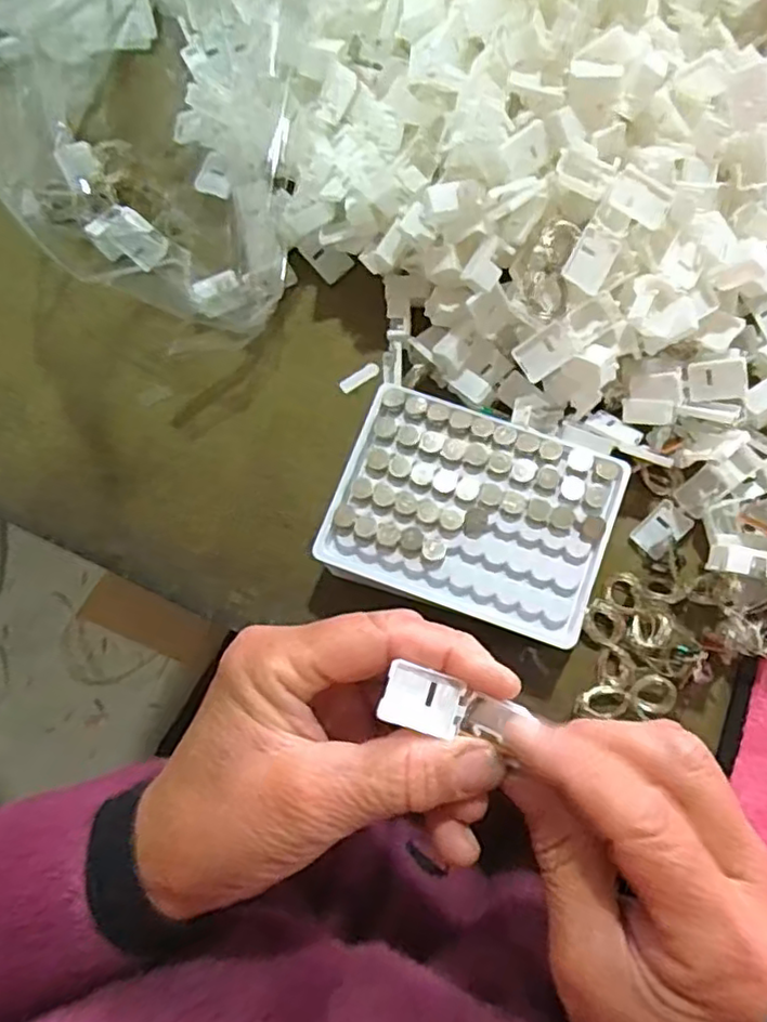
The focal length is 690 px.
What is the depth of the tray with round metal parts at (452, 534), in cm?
33.4
